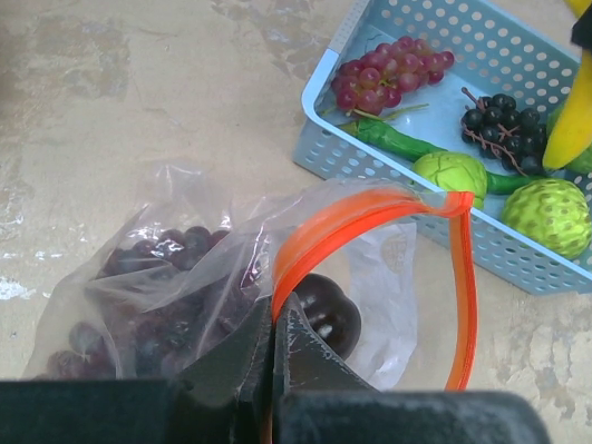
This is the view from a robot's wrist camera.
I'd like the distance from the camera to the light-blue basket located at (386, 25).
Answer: 44.9 cm
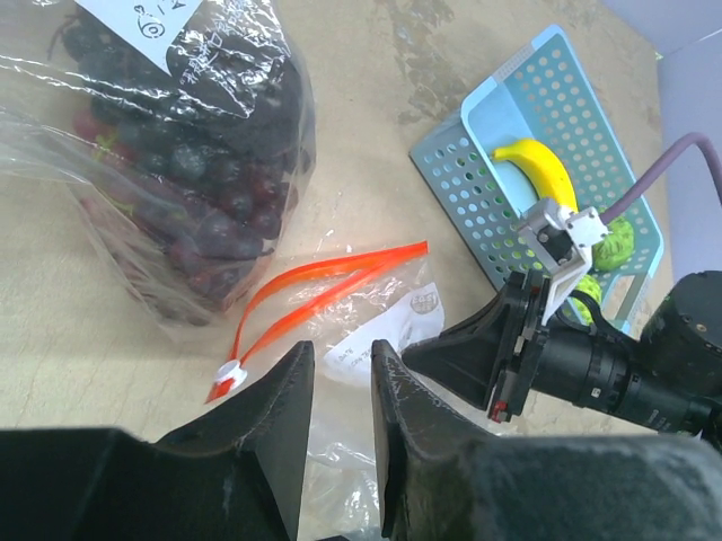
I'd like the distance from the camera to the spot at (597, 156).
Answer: 50.7 cm
